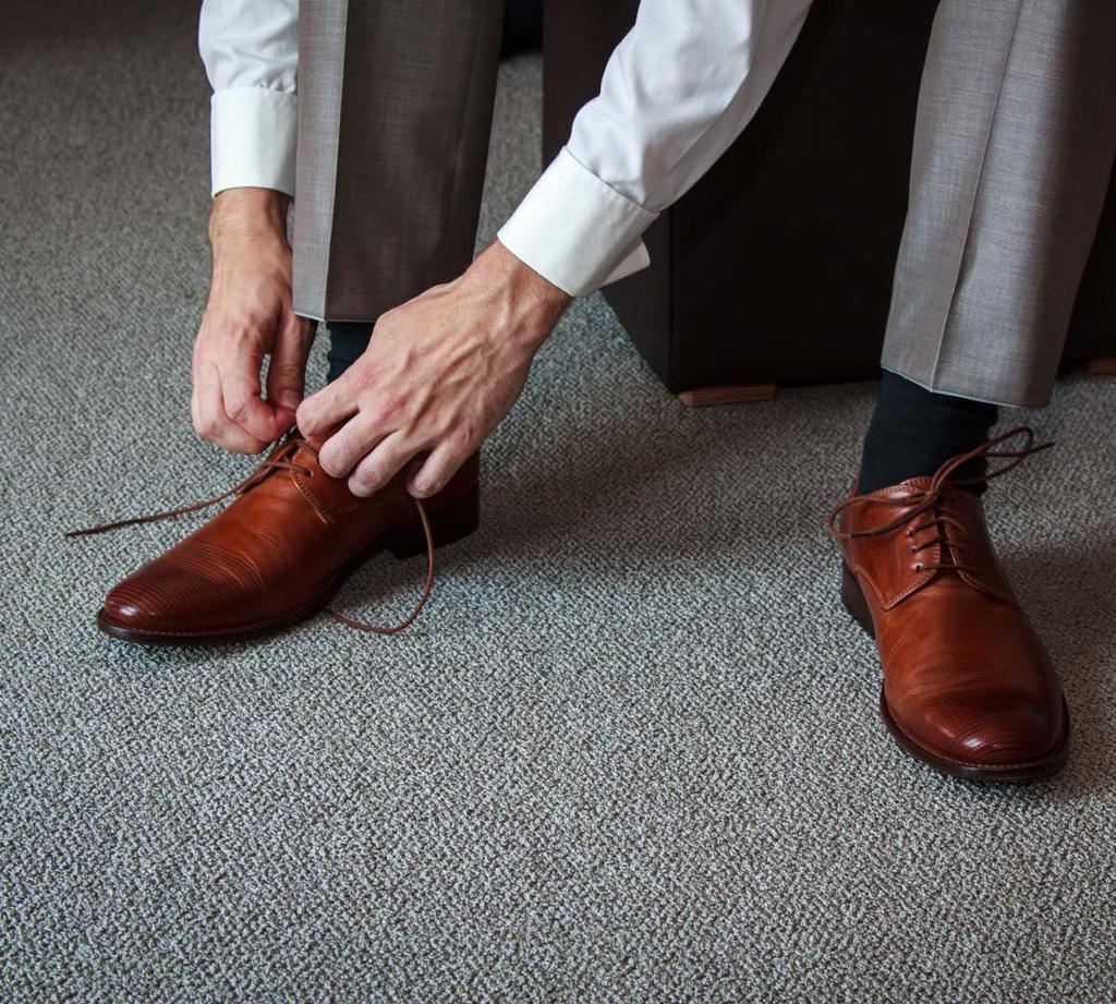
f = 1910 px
> What would the shoe on foot at column 280, row 553 measure tip to tip, in feet? Round it.
1
> Give me the depth of the dark navy sock at column 922, row 435. [feet] Round it.
4
> What is the depth value of the shoe toe cap at column 990, row 727, in feet? Round it.
4
> In three-dimensional space, how far apart are the white shirt cuff at column 577, row 229 and the shoe sole at column 387, row 542, in feet? Round it.
1
